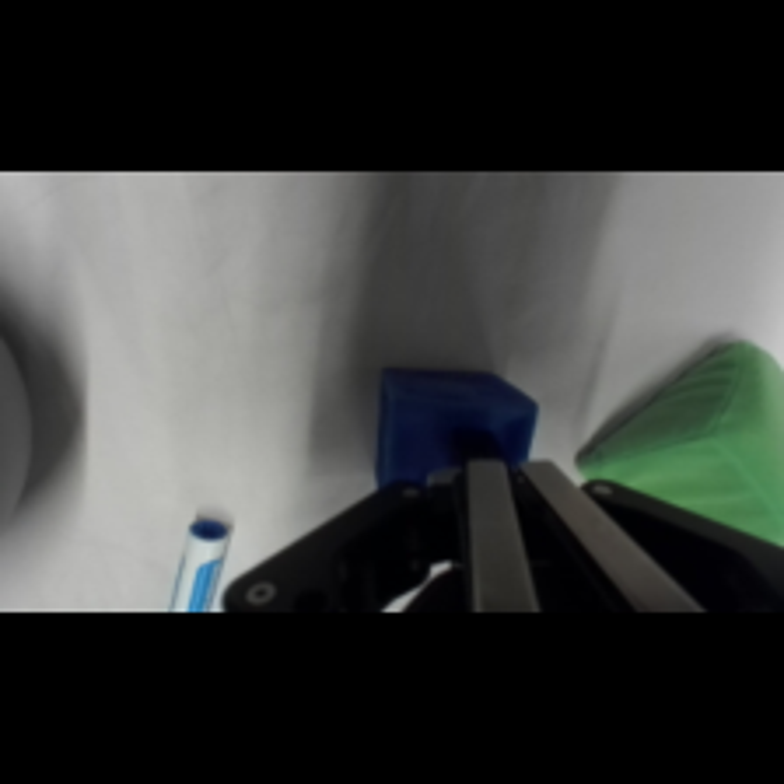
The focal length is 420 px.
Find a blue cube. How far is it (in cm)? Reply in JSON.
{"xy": [439, 418], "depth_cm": 15.4}
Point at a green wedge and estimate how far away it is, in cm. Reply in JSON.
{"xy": [701, 439], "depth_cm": 18.1}
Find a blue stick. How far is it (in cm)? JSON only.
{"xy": [204, 558], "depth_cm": 20.1}
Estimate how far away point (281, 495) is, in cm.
21.3
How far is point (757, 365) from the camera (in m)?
0.193
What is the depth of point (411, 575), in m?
0.110
